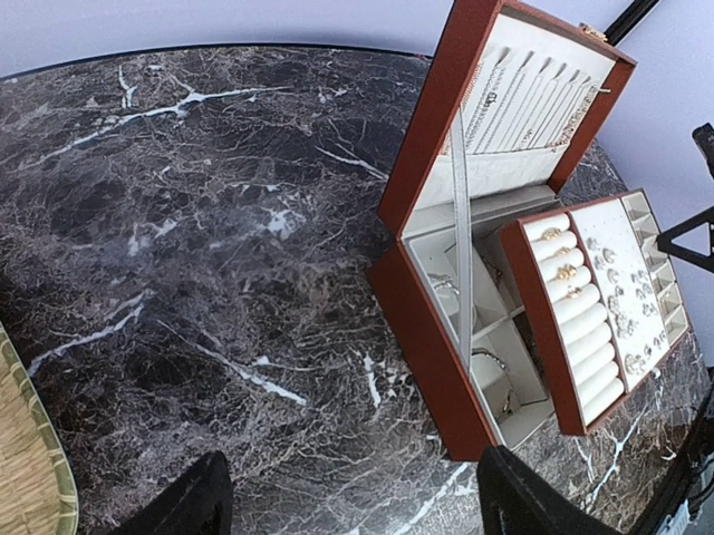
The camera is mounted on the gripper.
Q1. Compute the norm of the vector from the point at (176, 401) to the point at (163, 468). (Unit: millimetres)
A1. Measured point to point, the point at (176, 401) and the point at (163, 468) are 46 mm apart.

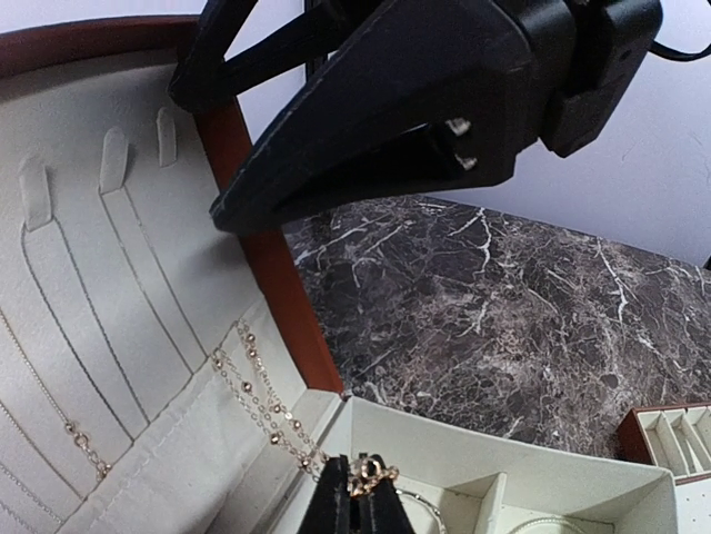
Q2. Compute the norm of the vector from the point at (333, 334) to the point at (226, 195). (Unit: millimetres)
A2. Measured point to point, the point at (333, 334) and the point at (226, 195) are 225 mm apart.

